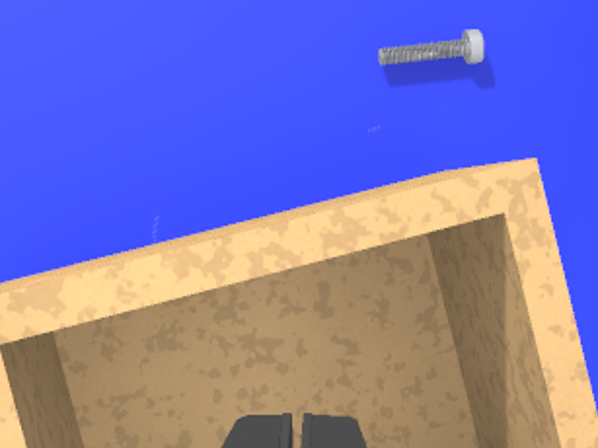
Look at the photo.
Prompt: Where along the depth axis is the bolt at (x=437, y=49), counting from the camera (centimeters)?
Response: approximately 25.9 cm

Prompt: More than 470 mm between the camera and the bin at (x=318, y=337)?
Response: no

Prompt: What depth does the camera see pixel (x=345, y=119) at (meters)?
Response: approximately 0.262 m

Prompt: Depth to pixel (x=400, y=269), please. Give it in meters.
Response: approximately 0.261 m

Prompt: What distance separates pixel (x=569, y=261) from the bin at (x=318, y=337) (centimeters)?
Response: approximately 6.2 cm

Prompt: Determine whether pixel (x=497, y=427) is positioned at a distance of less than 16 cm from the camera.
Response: no

